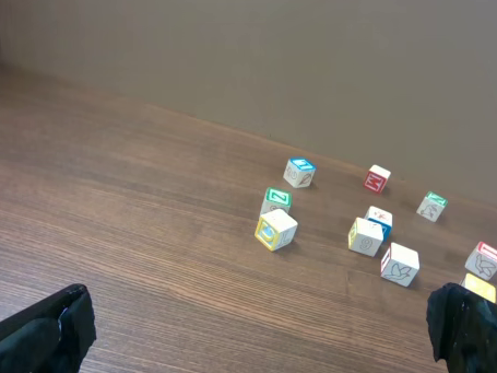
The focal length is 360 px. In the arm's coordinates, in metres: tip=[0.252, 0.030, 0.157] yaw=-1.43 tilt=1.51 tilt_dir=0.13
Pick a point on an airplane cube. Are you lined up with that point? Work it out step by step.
Airplane cube: at (401, 258)
Where the gripper would land if lowered vertically: below the picture
Offset right in the picture ≈ 0.182 m
Offset up in the picture ≈ 0.219 m
Picture right, in the arm's axes = (cos(yaw), sin(yaw)) = (cos(-1.43), sin(-1.43)) = (0.140, -0.990)
Picture up, in the arm's axes = (-sin(yaw), cos(yaw)) = (0.990, 0.140)
Move = offset right × picture right + offset up × picture up = 0.182 × (0.140, -0.990) + 0.219 × (0.990, 0.140) = (0.242, -0.150) m
Target = tip + move = (0.252, 0.030) + (0.242, -0.150) = (0.494, -0.120) m
Distance to move = √(0.242² + (-0.150)²) = 0.285 m
Lined up (within 0.02 m)? 0.285 ≥ 0.02, so no
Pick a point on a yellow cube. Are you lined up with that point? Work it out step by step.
Yellow cube: at (476, 281)
Where the gripper would land if lowered vertically: below the picture
Offset right in the picture ≈ 0.267 m
Offset up in the picture ≈ 0.207 m
Picture right, in the arm's axes = (cos(yaw), sin(yaw)) = (cos(-1.43), sin(-1.43)) = (0.140, -0.990)
Picture up, in the arm's axes = (-sin(yaw), cos(yaw)) = (0.990, 0.140)
Move = offset right × picture right + offset up × picture up = 0.267 × (0.140, -0.990) + 0.207 × (0.990, 0.140) = (0.242, -0.235) m
Target = tip + move = (0.252, 0.030) + (0.242, -0.235) = (0.494, -0.205) m
Distance to move = √(0.242² + (-0.235)²) = 0.337 m
Lined up (within 0.02 m)? 0.337 ≥ 0.02, so no
